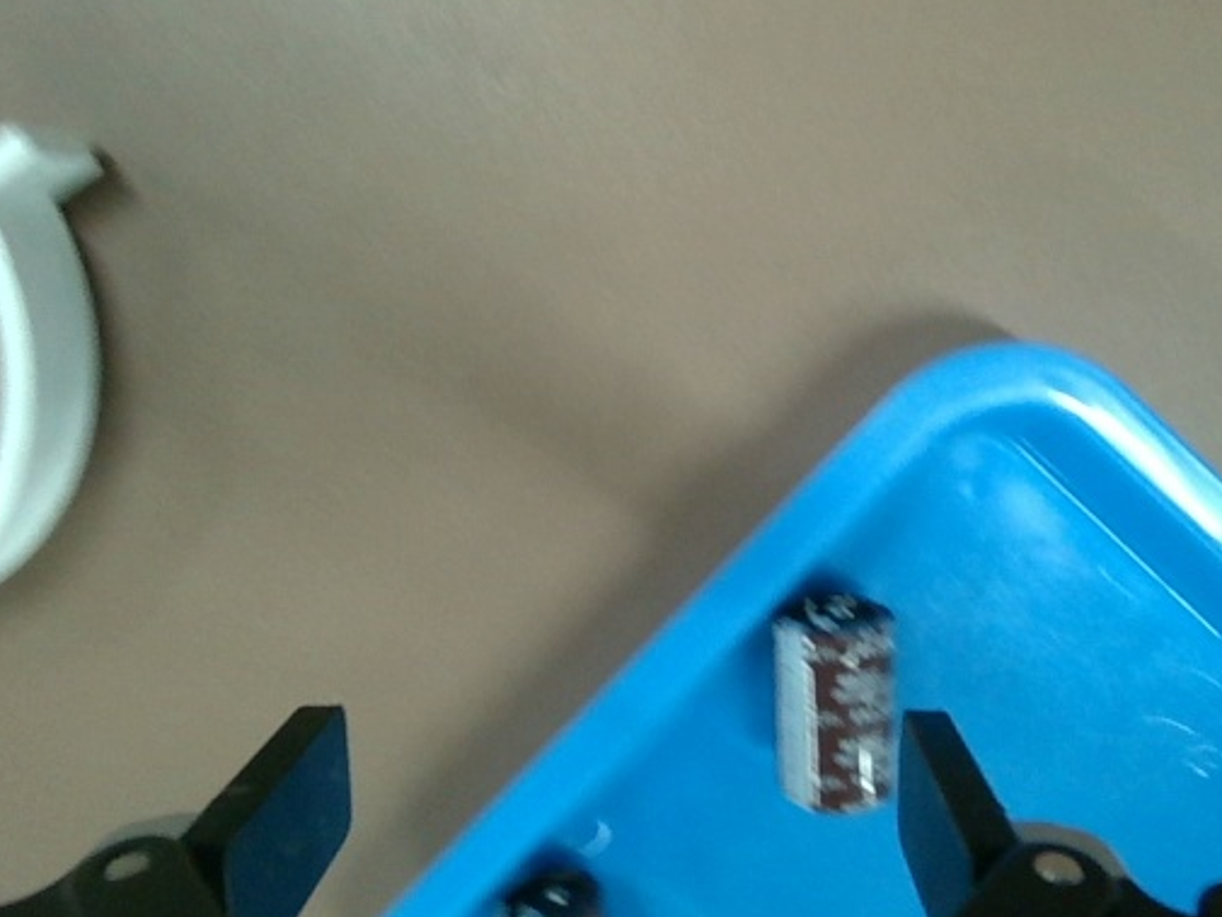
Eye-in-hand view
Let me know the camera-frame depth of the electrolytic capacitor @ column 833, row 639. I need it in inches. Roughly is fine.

Approximately 9in.

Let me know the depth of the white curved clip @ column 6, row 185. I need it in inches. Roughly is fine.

Approximately 9in.

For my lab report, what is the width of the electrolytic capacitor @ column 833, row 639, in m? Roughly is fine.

Approximately 0.03m.

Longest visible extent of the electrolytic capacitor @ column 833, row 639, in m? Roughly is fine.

Approximately 0.06m.

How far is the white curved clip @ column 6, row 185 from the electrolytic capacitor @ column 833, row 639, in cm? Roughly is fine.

Approximately 23cm.

